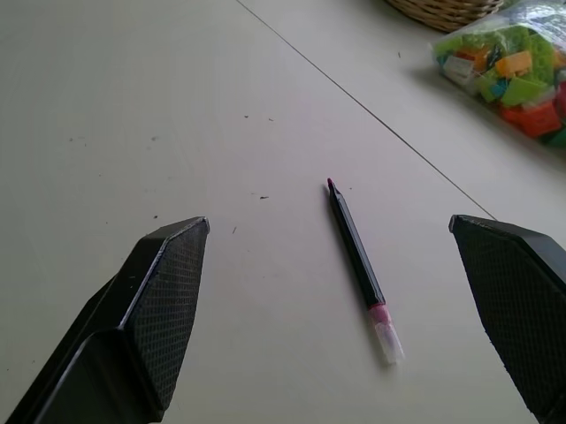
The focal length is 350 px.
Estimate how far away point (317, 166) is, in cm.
29.3
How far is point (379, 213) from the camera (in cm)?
27.5
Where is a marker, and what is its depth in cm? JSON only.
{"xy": [356, 257], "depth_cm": 23.2}
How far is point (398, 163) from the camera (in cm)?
32.5
